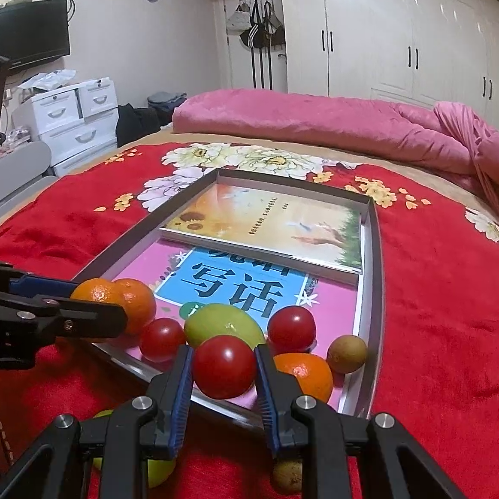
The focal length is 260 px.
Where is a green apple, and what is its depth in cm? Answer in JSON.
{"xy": [215, 320], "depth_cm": 14.9}
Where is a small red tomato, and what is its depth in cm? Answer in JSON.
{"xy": [224, 366], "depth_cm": 10.3}
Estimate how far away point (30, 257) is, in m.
0.290
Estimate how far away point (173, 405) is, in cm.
7.9
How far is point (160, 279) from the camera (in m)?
0.230
